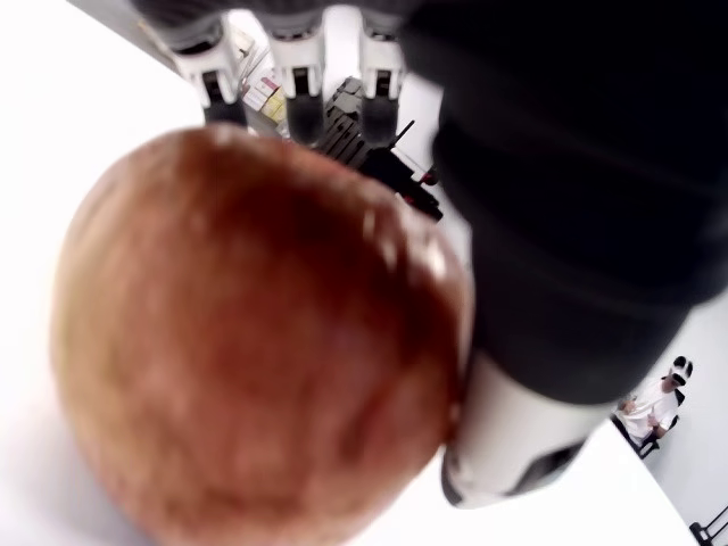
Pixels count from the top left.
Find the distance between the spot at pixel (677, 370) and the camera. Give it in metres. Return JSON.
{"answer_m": 2.9}
